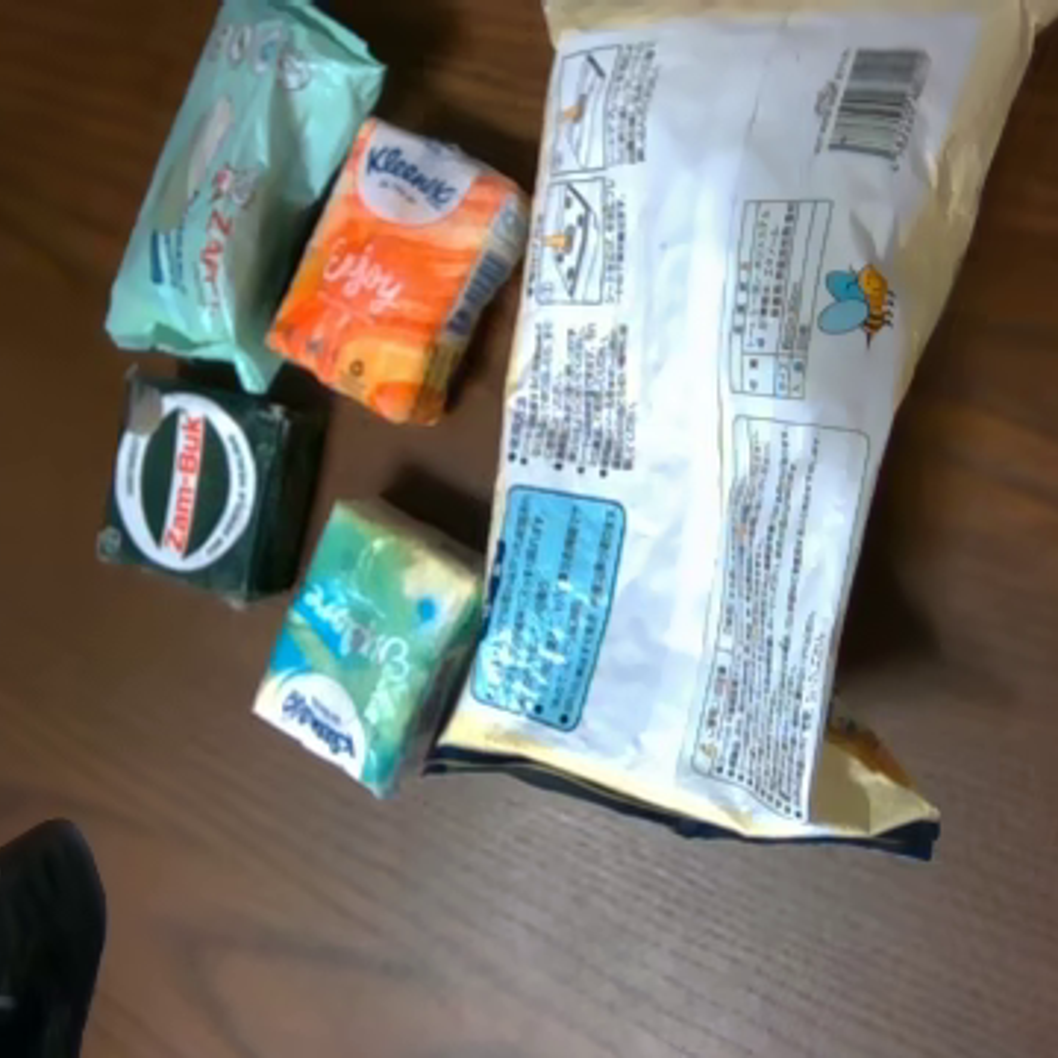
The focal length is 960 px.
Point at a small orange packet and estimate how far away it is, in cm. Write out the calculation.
Pixel: (418, 245)
Opposite edges: (342, 392), (458, 154)
Size in pixels = √((458 - 342)² + (392 - 154)²) = 265 px
True size ≈ 7.3 cm
Depth = focal length · true size / size in pixels = 960 · 7.3 / 265 = 26.4 cm
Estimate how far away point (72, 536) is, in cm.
35.0
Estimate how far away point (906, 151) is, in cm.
19.2
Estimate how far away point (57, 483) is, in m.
0.351
